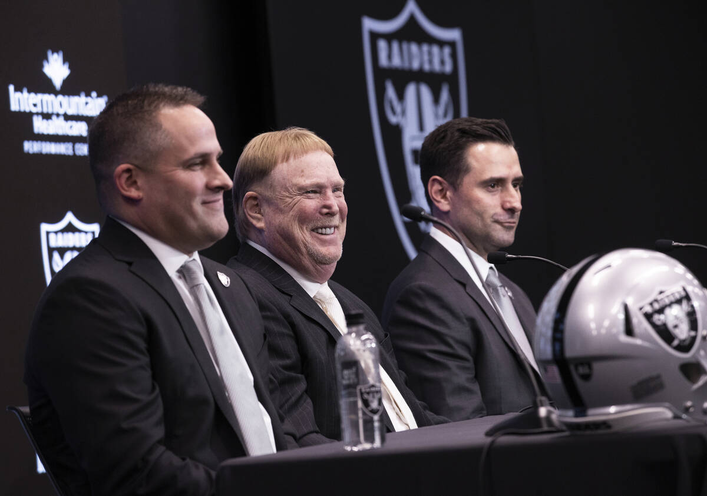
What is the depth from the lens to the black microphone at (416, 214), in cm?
455.1
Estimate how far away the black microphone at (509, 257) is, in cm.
643.7
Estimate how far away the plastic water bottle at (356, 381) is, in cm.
402.3
